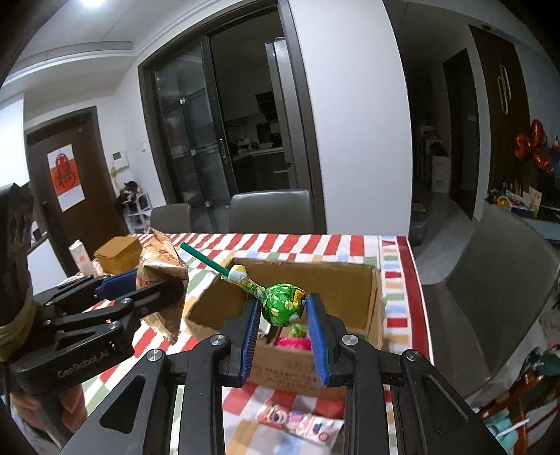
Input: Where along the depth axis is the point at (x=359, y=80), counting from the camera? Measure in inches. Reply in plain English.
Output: From where the picture was taken, the point at (x=359, y=80) is about 36.5in away.
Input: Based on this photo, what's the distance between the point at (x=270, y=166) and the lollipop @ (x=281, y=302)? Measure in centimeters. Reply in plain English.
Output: From the point at (x=270, y=166) to the lollipop @ (x=281, y=302) it is 361.3cm.
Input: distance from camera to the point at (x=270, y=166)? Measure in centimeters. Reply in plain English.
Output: The distance from the camera to the point at (x=270, y=166) is 347.8cm.
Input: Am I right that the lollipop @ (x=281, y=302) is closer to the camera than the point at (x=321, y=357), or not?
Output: no
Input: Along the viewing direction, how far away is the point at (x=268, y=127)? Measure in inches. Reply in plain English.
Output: The point at (x=268, y=127) lies at roughly 135.6in from the camera.
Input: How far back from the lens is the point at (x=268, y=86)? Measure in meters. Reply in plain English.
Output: The estimated depth of the point at (x=268, y=86) from the camera is 2.875m.
